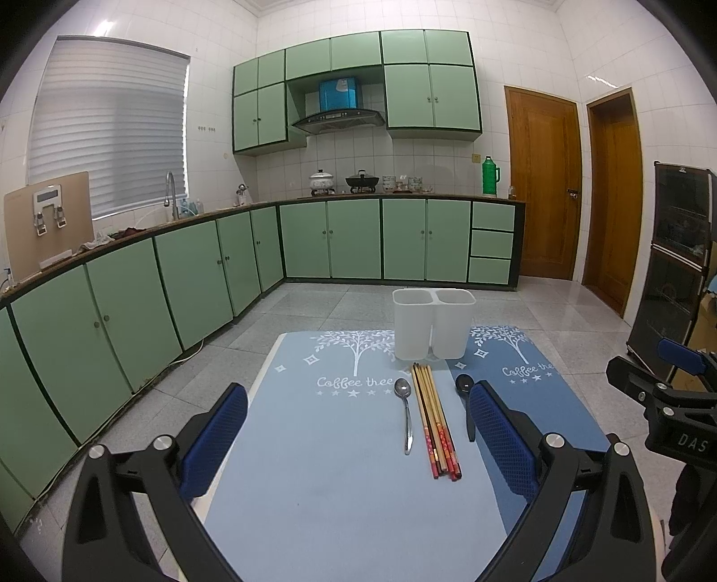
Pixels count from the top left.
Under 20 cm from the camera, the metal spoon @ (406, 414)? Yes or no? No.
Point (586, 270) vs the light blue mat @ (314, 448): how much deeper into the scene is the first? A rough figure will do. 186 cm.
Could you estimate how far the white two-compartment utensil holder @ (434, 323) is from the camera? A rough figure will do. 49 cm.
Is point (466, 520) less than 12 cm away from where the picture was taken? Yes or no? No.
